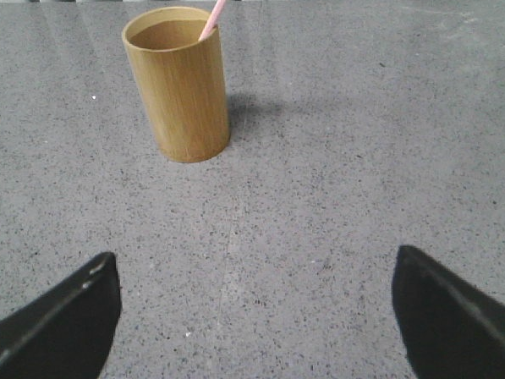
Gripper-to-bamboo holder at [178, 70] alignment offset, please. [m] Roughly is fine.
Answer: Approximately 0.07 metres to the left and 0.02 metres up.
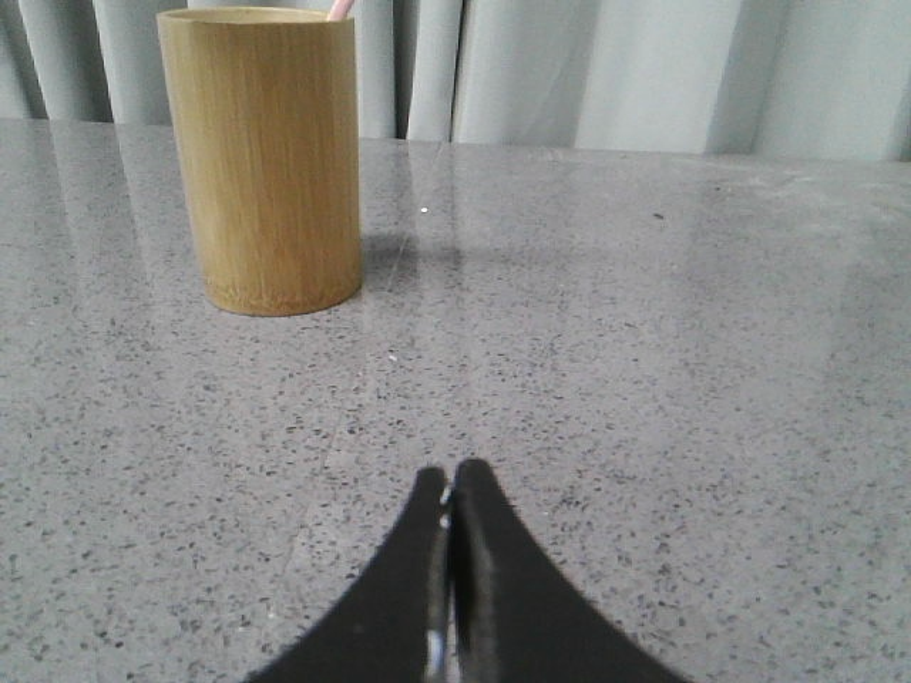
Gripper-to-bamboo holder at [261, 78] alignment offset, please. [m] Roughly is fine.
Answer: Approximately 0.08 metres to the left and 0.06 metres up.
